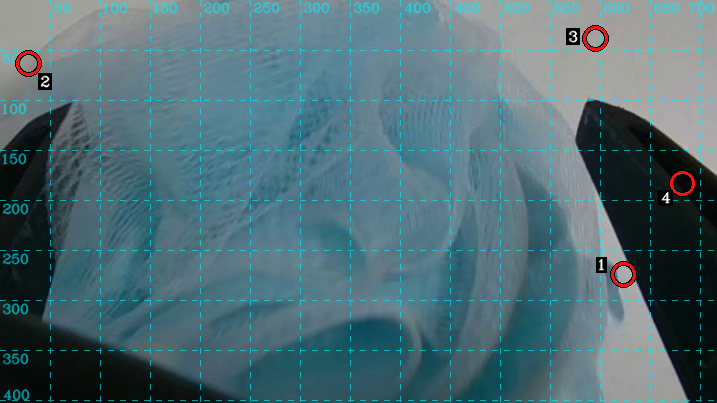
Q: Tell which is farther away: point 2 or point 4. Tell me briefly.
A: I think point 2.
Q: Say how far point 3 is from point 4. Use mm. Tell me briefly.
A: ~136 mm
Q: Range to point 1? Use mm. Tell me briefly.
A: Close to 221 mm.
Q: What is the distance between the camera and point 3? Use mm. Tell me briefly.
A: Depth: 227 mm.
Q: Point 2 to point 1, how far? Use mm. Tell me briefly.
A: Just about 204 mm.
